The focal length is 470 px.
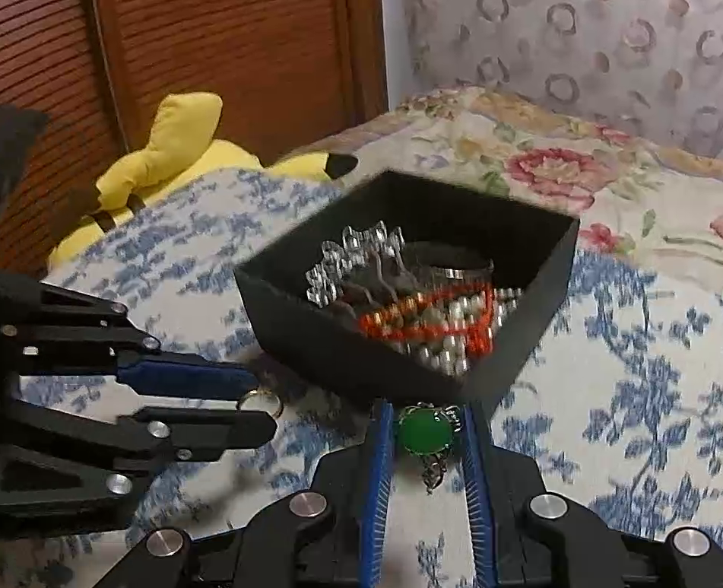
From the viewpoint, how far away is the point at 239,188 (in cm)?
44.1

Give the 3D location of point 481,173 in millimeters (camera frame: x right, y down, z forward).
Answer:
(267, -273, 1011)

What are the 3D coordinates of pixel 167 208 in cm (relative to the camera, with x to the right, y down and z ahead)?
(-19.5, -8.4, 43.5)

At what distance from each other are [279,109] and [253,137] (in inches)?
4.27

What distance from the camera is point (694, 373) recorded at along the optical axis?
198 mm

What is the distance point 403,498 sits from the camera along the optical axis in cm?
18.0

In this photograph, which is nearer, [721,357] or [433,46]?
[721,357]

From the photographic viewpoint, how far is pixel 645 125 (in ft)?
5.368

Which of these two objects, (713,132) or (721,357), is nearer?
(721,357)

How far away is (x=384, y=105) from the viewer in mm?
2228

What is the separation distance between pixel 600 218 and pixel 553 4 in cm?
134.6

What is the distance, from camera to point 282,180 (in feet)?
1.437

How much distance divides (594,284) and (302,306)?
7.14 inches

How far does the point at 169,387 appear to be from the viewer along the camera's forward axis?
7.11 inches

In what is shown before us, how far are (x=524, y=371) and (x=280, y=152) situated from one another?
1.114 m

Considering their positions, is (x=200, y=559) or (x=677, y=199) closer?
(x=200, y=559)

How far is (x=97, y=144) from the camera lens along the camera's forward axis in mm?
817

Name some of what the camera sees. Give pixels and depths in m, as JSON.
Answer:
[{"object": "big round counter", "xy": [696, 396], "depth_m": 0.187}]
